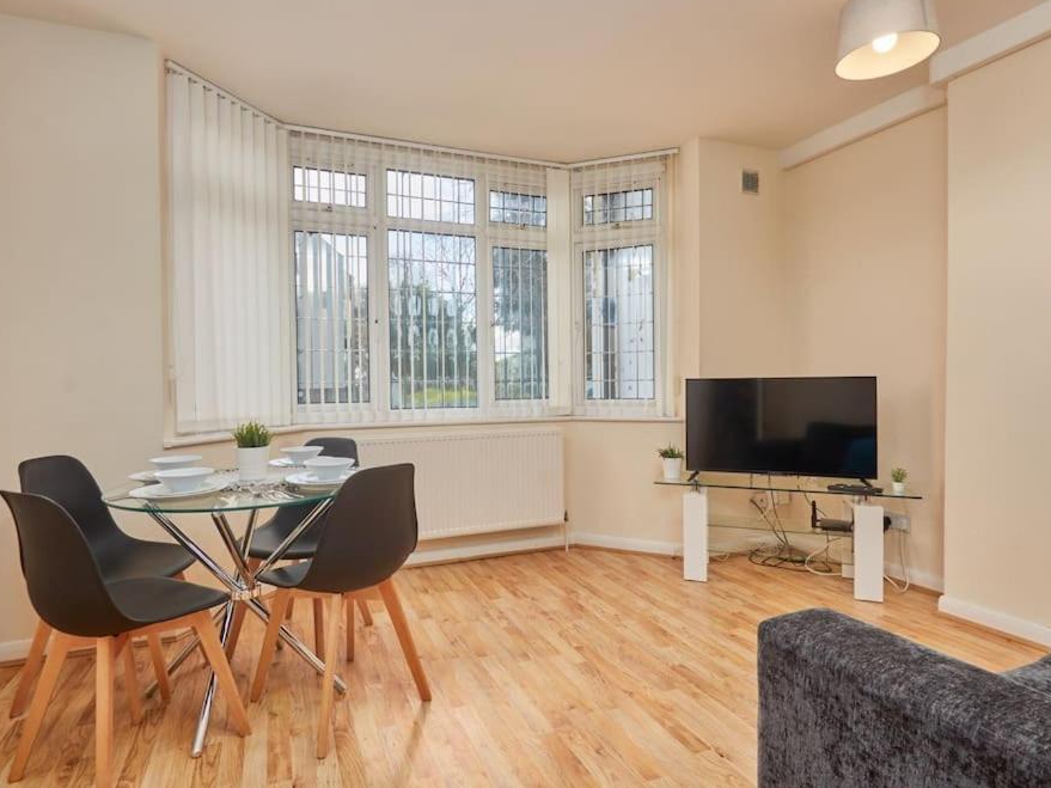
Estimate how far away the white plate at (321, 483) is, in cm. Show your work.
Edges: (284, 477), (353, 474)
Real span ~ 26.9 cm
Apparent span = sqrt((353 - 284)**2 + (477 - 474)**2) = 69 px
Focal length ~ 570 px
Depth = focal length * real span / apparent span = 570 * 26.9 / 69 = 222.2 cm
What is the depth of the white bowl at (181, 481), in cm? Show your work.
Edges: (156, 478), (214, 472)
Real span ~ 21.1 cm
Apparent span = sqrt((214 - 156)**2 + (478 - 472)**2) = 58 px
Depth = focal length * real span / apparent span = 570 * 21.1 / 58 = 207.4 cm
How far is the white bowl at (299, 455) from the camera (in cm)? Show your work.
Edges: (280, 452), (322, 449)
Real span ~ 19.5 cm
Apparent span = sqrt((322 - 280)**2 + (452 - 449)**2) = 42 px
Depth = focal length * real span / apparent span = 570 * 19.5 / 42 = 264.6 cm
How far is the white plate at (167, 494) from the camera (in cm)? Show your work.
Edges: (128, 491), (222, 490)
Real span ~ 33.7 cm
Apparent span = sqrt((222 - 128)**2 + (491 - 490)**2) = 94 px
Depth = focal length * real span / apparent span = 570 * 33.7 / 94 = 204.4 cm
